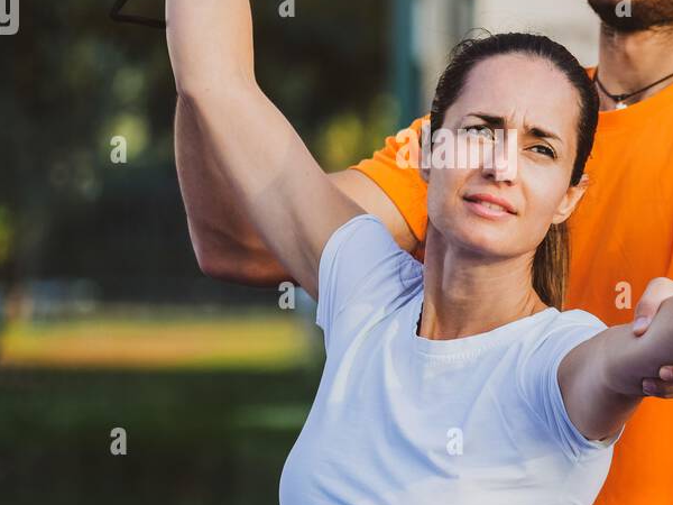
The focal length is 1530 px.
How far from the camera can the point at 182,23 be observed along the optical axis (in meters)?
1.43

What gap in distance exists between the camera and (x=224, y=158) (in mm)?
1453

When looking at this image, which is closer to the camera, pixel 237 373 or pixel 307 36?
pixel 307 36

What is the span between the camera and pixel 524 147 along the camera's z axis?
4.36ft

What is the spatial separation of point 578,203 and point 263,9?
5.23 meters

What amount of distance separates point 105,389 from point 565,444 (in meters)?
6.54

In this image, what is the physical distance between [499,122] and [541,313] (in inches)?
7.0

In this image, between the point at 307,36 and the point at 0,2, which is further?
the point at 307,36

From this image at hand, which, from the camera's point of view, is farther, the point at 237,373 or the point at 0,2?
the point at 237,373

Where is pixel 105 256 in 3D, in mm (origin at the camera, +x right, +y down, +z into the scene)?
(-1006, 15, 6788)

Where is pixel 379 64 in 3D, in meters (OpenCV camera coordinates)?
(0.22, -0.94, 7.62)

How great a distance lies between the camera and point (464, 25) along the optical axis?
10.3ft

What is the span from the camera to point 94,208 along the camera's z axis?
20.7 feet

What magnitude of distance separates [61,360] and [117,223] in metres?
0.78

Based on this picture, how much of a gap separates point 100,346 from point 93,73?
223 cm

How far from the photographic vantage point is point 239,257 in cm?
155

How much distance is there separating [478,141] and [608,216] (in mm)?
182

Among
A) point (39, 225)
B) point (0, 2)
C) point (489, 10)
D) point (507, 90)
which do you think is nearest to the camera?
point (507, 90)

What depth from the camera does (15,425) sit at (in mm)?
5799

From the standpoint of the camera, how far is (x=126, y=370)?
8366mm

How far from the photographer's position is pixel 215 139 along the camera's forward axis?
4.75ft

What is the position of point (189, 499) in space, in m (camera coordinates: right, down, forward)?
(-0.61, 1.02, 6.41)

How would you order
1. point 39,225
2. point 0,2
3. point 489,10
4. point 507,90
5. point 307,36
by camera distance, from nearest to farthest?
point 507,90, point 489,10, point 0,2, point 39,225, point 307,36
